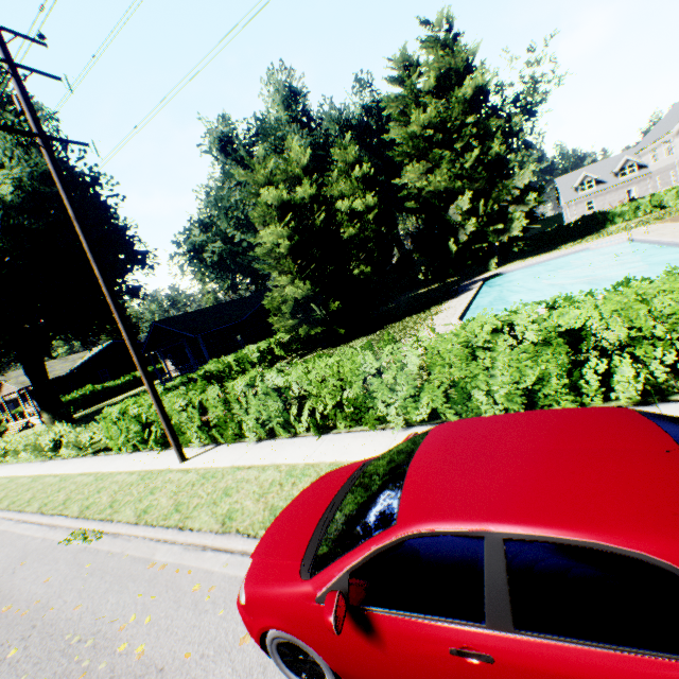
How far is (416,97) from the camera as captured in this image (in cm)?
3344

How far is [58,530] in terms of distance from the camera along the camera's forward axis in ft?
26.5

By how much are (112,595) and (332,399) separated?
15.8 ft

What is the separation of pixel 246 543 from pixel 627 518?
15.8 ft

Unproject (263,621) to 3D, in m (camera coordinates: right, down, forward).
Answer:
(-0.64, 2.38, 2.87)

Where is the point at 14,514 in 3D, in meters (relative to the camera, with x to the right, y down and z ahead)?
(-9.66, 5.18, 10.09)

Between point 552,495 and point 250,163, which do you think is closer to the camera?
point 552,495

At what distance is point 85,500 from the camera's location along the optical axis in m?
9.16

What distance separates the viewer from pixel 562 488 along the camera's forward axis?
1999 mm

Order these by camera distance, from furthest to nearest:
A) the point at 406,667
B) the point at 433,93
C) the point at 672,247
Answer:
the point at 433,93 > the point at 672,247 > the point at 406,667

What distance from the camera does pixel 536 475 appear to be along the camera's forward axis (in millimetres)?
2152

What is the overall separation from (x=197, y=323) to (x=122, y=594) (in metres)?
25.1

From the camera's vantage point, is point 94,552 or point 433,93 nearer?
point 94,552

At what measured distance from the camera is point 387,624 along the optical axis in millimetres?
2234

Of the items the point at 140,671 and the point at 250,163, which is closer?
the point at 140,671

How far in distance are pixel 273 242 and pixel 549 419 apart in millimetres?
18859

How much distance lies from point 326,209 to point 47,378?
26246 millimetres

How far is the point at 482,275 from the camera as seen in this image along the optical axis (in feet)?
109

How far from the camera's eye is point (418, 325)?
724 inches

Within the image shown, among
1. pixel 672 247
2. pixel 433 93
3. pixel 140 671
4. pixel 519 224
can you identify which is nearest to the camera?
pixel 140 671

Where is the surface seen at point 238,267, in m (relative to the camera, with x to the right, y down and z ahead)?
(-12.35, -8.73, 41.38)

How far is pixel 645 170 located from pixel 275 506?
67753 mm

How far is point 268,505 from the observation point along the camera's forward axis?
19.1 feet
